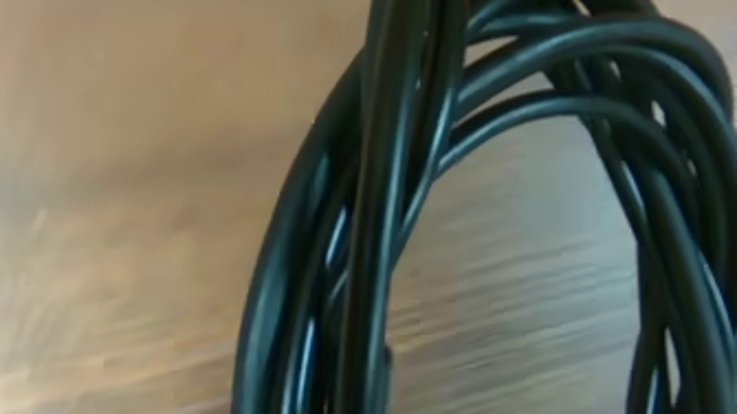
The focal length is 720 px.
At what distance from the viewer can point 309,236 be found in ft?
0.271

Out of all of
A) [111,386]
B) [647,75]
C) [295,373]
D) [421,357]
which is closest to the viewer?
[295,373]

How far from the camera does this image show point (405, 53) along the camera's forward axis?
81 mm

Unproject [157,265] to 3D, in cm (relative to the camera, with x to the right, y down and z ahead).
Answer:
(-4.9, 1.4, 16.2)

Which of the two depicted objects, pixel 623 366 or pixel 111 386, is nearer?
pixel 111 386

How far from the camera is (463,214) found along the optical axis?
0.187m

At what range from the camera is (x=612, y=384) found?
0.651 ft

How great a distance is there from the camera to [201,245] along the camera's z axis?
0.543 feet

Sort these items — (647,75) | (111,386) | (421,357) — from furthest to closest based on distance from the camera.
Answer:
(421,357) → (111,386) → (647,75)

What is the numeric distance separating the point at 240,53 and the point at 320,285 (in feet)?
0.339

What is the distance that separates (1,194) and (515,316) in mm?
130

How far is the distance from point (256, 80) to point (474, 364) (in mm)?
90

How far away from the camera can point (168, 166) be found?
16.4 centimetres

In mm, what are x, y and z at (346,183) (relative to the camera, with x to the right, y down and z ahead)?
(-3, -3, 84)

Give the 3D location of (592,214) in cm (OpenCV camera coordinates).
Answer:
(6.0, 0.3, 19.9)

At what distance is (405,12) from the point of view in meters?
0.083

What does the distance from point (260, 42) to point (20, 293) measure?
0.263 feet

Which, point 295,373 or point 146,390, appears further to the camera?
point 146,390

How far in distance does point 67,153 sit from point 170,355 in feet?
0.170

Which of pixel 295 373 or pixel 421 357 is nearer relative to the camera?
pixel 295 373

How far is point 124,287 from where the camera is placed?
159mm

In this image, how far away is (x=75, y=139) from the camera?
158 millimetres
